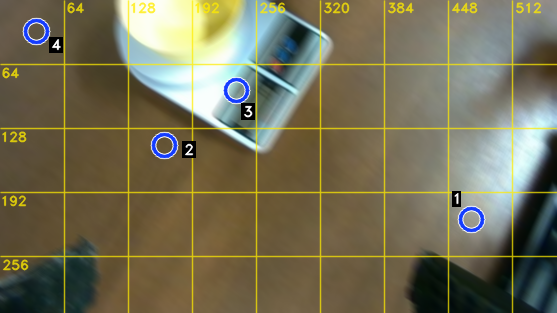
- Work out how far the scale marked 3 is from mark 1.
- around 27.1cm
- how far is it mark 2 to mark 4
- around 22.8cm
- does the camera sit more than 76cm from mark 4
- no
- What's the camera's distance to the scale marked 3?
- around 35.7cm
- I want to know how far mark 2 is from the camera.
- around 36.7cm
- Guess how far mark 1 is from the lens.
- around 35.4cm
